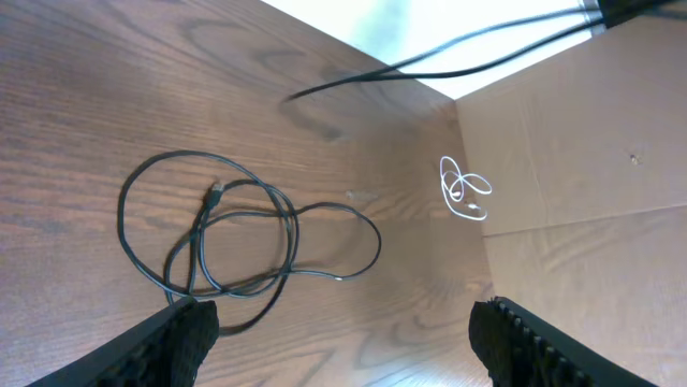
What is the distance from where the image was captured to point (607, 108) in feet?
2.55

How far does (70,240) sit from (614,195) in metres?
0.95

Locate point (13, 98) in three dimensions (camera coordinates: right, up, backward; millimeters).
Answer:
(-283, 81, -294)

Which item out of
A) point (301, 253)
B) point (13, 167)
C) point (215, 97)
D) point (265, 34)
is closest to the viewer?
point (13, 167)

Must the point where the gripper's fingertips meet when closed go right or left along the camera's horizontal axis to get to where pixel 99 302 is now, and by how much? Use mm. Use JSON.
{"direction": "left", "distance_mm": 218}

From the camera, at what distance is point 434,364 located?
2.162ft

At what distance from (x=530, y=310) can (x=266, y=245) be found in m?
0.75

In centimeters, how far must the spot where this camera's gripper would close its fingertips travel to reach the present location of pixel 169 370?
4.4

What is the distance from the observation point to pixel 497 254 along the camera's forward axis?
37.01 inches

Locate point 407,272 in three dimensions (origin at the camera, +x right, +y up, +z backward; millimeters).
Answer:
(115, -148, -660)

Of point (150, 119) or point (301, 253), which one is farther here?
point (301, 253)

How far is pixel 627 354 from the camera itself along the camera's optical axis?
73.8cm

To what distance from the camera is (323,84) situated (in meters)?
0.60

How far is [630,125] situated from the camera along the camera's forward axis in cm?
74.7

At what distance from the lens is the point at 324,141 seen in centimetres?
57.3

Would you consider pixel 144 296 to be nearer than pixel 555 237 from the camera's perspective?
Yes

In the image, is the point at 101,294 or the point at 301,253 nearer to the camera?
the point at 101,294

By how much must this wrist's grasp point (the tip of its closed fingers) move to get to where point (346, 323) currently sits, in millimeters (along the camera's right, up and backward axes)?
(1, -158, -422)

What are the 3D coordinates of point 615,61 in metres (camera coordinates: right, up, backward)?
(0.600, 0.294, -0.769)

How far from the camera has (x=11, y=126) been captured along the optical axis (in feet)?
0.95

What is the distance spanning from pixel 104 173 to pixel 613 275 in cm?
94.6

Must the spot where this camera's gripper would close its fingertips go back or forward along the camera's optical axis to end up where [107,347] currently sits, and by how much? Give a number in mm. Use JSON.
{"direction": "back", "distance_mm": 29}

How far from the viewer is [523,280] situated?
892 mm

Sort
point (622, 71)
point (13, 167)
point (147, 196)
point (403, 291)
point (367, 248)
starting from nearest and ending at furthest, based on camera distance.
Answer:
point (13, 167) < point (147, 196) < point (367, 248) < point (403, 291) < point (622, 71)

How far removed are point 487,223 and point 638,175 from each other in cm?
34.4

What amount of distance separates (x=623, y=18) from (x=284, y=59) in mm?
759

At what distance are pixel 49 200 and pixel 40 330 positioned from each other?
0.347ft
